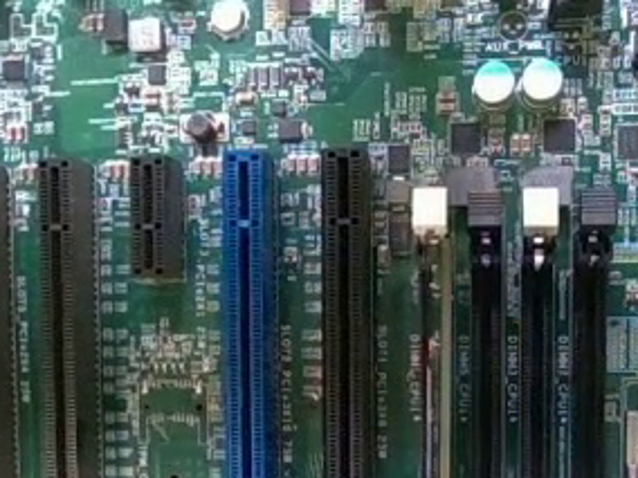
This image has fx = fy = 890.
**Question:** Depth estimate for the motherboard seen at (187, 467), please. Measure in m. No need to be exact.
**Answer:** 0.19 meters

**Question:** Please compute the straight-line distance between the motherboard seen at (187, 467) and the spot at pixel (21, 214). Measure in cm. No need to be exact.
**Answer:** 7 centimeters

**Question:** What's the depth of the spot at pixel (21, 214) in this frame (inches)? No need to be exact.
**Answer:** 8 inches

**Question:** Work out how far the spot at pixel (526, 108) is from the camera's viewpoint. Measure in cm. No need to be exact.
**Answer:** 18 centimeters

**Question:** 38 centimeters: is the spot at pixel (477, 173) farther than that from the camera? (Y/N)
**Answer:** N

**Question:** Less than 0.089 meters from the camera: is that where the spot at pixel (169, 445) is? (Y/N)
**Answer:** N

